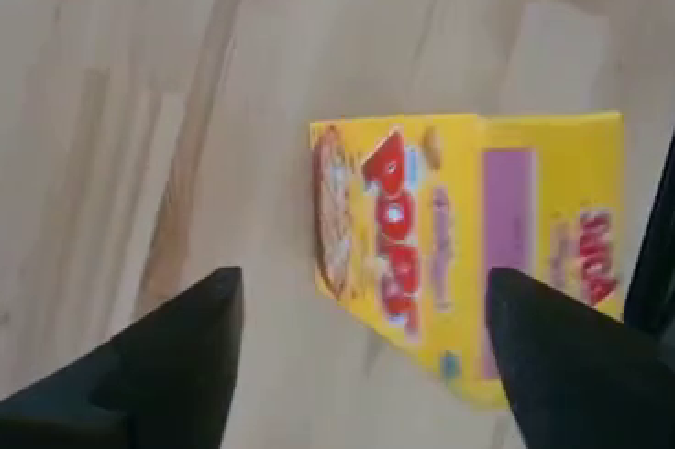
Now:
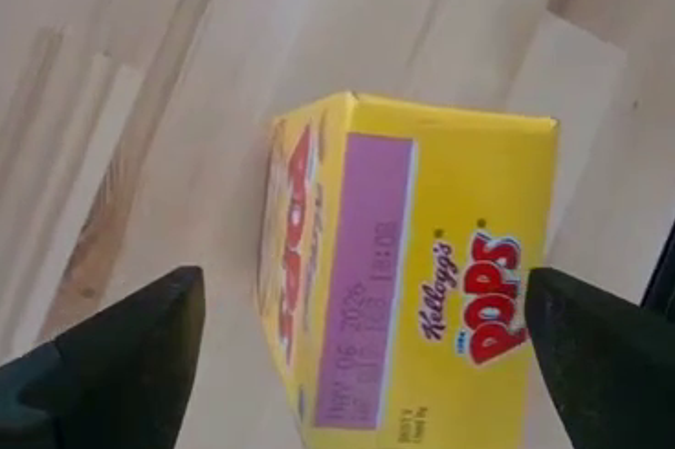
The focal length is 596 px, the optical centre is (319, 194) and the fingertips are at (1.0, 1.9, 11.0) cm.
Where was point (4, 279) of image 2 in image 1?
[88, 297]
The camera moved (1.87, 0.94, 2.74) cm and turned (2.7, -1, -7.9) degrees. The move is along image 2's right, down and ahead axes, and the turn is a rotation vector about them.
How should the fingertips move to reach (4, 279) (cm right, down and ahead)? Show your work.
In image 1: (88, 297)
Lens distortion: small
Corrected for the turn = (88, 297) rotated by (-2.7, 1, 7.9) degrees = (84, 293)
Disparity in x = 84 - 4 = 80 px
Pixels from centre = 84 - 319 = -235 px
Depth = (focal length · move right - pixels from centre · move ahead) / disparity = (596 · 1.87 - (-235) · 2.74) / 80 = (1114.52 - (-643.9)) / 80 = 1758.42 / 80 = 22.0 cm
Right of the camera = (x - centre x) · depth / focal length = (4 - 319) · 22.0 / 596 = -11.6 cm
Down from the camera = (y - centre y) · depth / focal length = (279 - 194) · 22.0 / 596 = 3.1 cm
From the fingertips = (right, down, depth) - fingertips = (-11.6, 3.1, 22.0) - (1.0, 1.9, 11.0) = (-12.6, 1.2, 11.0) cm
Would the fingertips close on that exact spot? no
